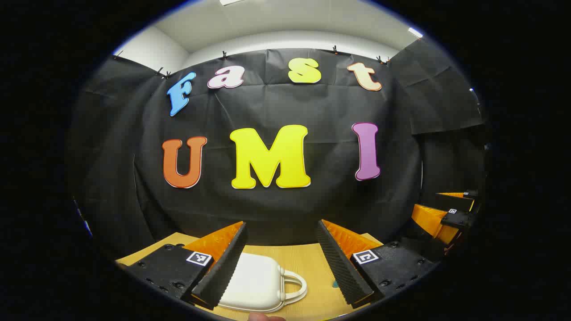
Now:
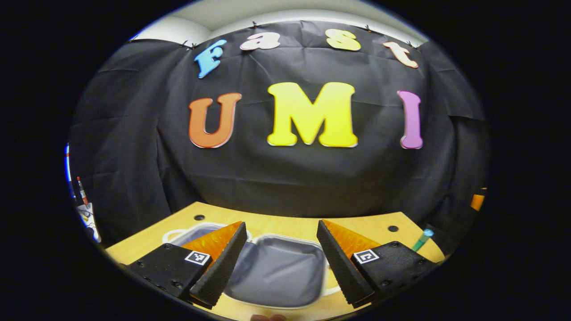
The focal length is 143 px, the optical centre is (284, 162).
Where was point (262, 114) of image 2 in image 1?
[225, 157]
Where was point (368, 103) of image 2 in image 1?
[321, 142]
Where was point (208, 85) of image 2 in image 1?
[178, 124]
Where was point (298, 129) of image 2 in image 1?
[257, 173]
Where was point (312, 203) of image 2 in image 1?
[276, 235]
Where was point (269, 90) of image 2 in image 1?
[231, 136]
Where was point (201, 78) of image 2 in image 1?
[172, 116]
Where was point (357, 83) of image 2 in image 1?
[312, 122]
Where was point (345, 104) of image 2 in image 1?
[298, 148]
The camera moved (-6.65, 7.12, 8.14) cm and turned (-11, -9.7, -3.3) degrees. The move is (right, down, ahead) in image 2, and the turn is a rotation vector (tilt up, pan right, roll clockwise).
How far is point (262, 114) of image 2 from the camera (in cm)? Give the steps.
Same point in image 1: (225, 157)
Lens distortion: too large to triangulate
Depth ≈ 54.0 cm
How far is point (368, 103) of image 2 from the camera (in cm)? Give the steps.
Same point in image 1: (321, 142)
Lens distortion: too large to triangulate
Depth ≈ 45.6 cm
